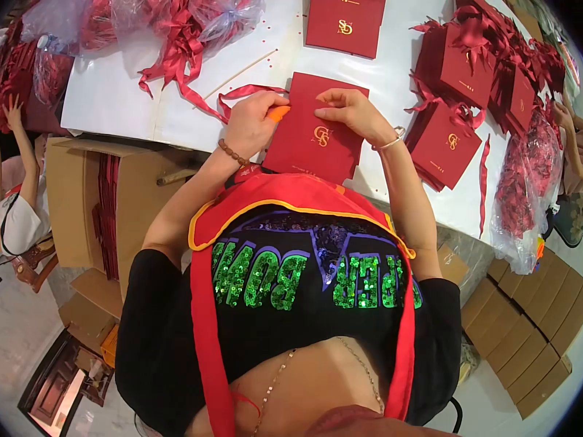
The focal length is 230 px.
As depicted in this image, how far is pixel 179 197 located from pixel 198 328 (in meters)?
0.202

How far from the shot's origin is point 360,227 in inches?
7.81

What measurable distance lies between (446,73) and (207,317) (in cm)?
50.9

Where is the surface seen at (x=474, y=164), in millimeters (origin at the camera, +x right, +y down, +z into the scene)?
(479, -141, 427)

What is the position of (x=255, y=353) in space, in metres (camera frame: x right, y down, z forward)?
(-0.024, 0.096, 0.137)

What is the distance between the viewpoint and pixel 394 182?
30.4cm

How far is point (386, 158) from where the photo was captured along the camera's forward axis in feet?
0.965

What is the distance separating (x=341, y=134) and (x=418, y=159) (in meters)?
0.178

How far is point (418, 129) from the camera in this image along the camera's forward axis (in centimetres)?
37.1

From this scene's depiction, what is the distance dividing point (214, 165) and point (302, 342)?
0.236 meters

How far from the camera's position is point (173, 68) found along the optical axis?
0.313m

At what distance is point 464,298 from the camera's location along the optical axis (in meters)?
1.851

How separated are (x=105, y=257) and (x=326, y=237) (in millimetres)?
948

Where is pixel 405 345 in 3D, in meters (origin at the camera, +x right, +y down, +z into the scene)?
(0.092, 0.101, 0.141)

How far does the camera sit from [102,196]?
2.044ft

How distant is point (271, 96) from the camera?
0.868ft

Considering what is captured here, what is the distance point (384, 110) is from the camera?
0.386m

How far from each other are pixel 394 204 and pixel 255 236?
23.5 cm
